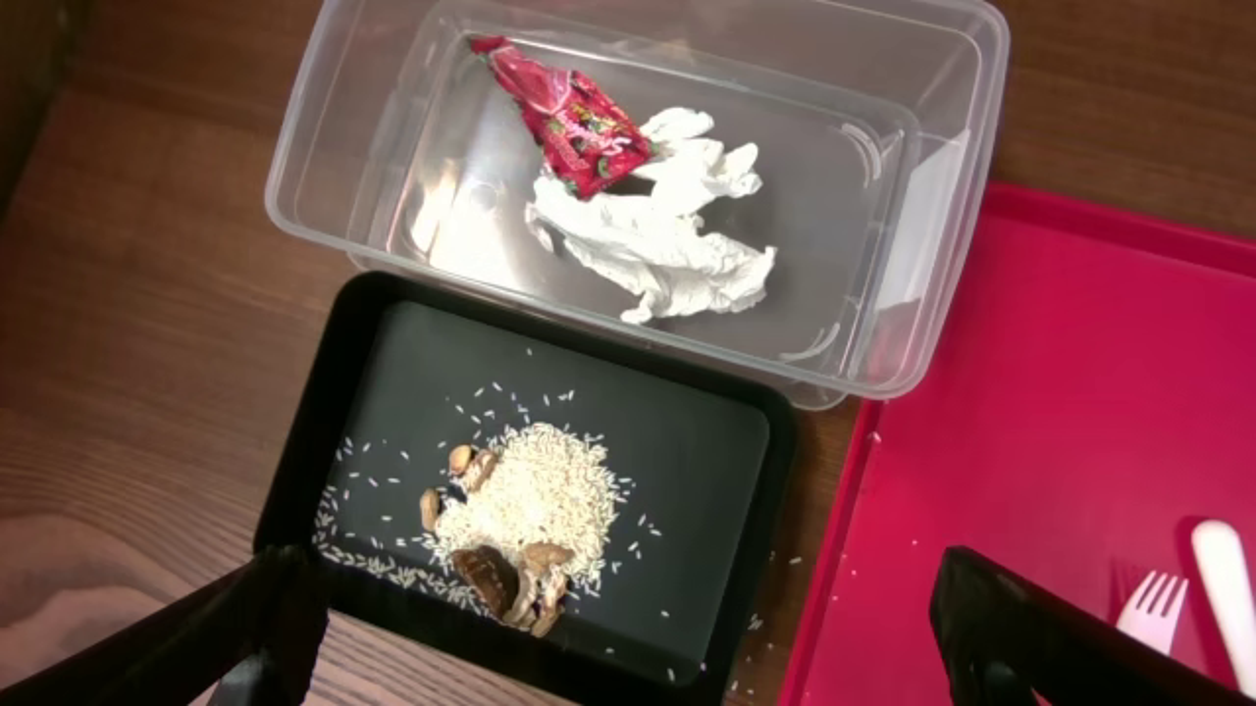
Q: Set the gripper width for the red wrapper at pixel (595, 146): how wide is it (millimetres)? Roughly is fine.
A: 45 millimeters.
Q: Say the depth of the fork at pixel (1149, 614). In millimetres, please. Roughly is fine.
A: 333 millimeters.
